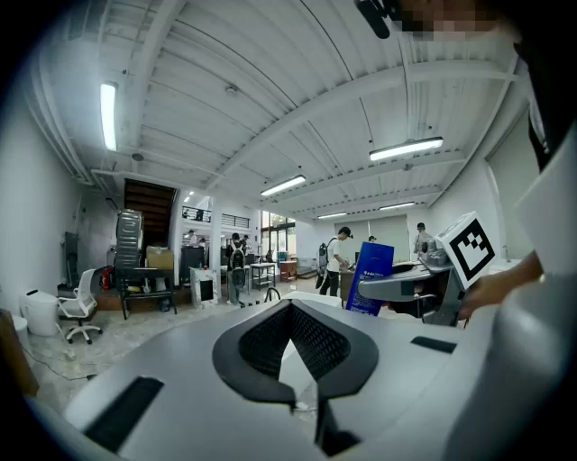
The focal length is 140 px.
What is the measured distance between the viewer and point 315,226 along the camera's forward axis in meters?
5.507

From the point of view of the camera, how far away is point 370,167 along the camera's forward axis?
255.9 centimetres

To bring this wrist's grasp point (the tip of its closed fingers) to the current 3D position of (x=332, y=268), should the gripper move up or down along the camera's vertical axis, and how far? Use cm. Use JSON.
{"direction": "down", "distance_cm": 66.0}

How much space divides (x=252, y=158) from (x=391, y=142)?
2.501 metres

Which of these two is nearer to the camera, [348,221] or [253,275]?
[253,275]

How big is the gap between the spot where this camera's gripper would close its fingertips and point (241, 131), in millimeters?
2331

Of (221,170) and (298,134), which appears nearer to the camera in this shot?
(298,134)

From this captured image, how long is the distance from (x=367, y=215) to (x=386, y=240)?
1.306m

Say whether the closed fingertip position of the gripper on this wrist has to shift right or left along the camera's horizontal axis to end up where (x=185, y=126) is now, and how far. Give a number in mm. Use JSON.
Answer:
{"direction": "left", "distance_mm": 1478}

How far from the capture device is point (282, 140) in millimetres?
1922

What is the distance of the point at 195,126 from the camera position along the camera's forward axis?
142.1 centimetres

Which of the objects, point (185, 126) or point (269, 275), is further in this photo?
point (269, 275)

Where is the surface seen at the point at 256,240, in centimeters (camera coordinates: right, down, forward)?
(-128.4, 32.3, 535.5)

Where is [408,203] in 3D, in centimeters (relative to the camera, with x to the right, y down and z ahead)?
(416.8, -100.6, 380.2)

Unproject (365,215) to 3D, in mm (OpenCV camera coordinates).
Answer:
(3035, -680, 4972)

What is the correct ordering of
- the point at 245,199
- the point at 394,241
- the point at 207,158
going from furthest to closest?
the point at 394,241
the point at 245,199
the point at 207,158

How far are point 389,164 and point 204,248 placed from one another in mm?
4711

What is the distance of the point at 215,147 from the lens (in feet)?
6.359

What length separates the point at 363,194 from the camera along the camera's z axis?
13.280 feet

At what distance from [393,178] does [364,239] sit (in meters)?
2.795

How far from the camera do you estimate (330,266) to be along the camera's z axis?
8.533 feet

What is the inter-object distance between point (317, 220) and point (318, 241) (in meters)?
0.902

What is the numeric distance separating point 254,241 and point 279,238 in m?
0.989

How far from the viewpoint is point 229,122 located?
149.6 centimetres

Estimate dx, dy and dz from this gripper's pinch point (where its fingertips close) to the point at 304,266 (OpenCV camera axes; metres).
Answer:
(0.613, 1.318, 5.241)

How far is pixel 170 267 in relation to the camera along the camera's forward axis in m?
2.323

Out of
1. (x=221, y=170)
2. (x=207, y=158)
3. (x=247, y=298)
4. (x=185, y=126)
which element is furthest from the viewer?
(x=247, y=298)
